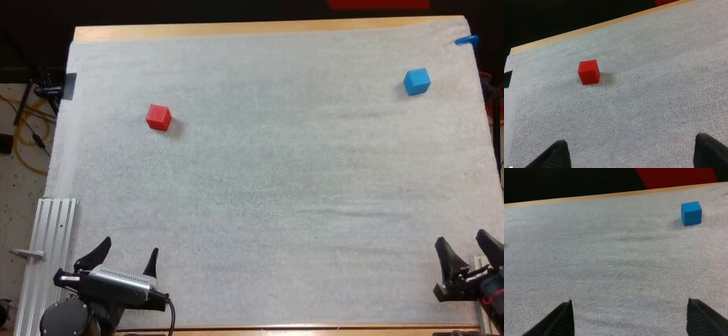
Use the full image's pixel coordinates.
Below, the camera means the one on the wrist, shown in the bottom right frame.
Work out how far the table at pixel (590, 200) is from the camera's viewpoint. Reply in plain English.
From the lens, the table at pixel (590, 200) is about 72.5 centimeters away.
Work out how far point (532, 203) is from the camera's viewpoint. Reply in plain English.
From the lens, point (532, 203) is about 80.8 centimeters away.
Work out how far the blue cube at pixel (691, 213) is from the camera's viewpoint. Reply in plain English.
From the lens, the blue cube at pixel (691, 213) is about 49.4 centimeters away.
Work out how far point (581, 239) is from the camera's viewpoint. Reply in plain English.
From the lens, point (581, 239) is about 56.3 centimeters away.
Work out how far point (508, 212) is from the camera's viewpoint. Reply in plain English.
From the lens, point (508, 212) is about 79.1 centimeters away.
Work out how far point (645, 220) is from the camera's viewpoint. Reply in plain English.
From the lens, point (645, 220) is about 56.8 centimeters away.
